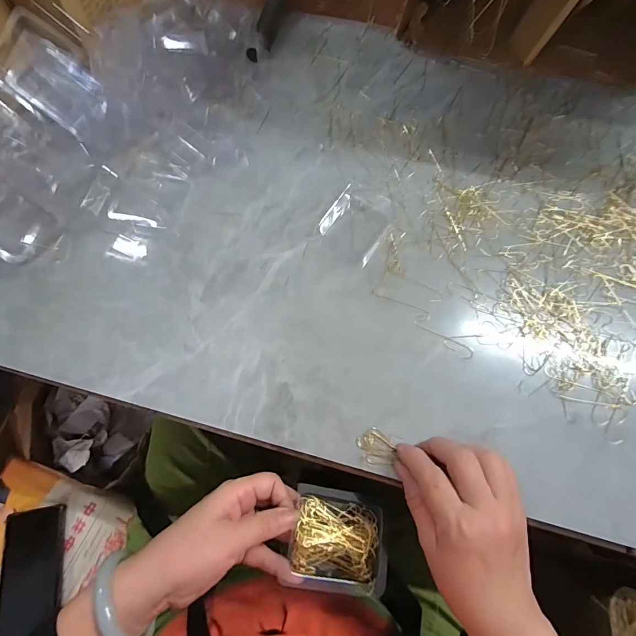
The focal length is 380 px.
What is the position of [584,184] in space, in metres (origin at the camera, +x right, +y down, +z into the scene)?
(0.310, -0.158, 0.454)

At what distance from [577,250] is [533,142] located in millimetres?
159

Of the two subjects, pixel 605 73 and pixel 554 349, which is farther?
pixel 605 73

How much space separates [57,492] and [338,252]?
54.2 cm

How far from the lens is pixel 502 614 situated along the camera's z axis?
25.8cm

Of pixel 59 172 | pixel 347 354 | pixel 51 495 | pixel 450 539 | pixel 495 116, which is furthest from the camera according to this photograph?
pixel 51 495

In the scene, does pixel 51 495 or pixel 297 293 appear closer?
pixel 297 293

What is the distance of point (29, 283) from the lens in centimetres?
39.0

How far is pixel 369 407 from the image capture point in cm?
34.6

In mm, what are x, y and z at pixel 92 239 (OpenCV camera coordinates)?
(-246, -87, 401)

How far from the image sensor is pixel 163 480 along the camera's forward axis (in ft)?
1.627

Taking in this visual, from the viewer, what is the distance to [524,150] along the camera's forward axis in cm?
47.5

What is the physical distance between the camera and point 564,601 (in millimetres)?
415

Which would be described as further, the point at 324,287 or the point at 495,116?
the point at 495,116

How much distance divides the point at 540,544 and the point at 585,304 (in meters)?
0.274

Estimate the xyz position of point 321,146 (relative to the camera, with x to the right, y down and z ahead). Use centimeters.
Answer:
(0.3, -21.4, 46.7)

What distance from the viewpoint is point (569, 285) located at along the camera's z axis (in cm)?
40.1

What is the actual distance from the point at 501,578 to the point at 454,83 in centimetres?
55.8

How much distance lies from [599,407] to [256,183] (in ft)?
1.363

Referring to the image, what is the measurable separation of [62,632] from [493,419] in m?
0.359

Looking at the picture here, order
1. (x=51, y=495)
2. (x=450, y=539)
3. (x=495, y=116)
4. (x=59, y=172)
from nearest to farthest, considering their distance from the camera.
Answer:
(x=450, y=539) → (x=59, y=172) → (x=495, y=116) → (x=51, y=495)

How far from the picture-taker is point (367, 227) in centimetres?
41.9

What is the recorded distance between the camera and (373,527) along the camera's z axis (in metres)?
0.338
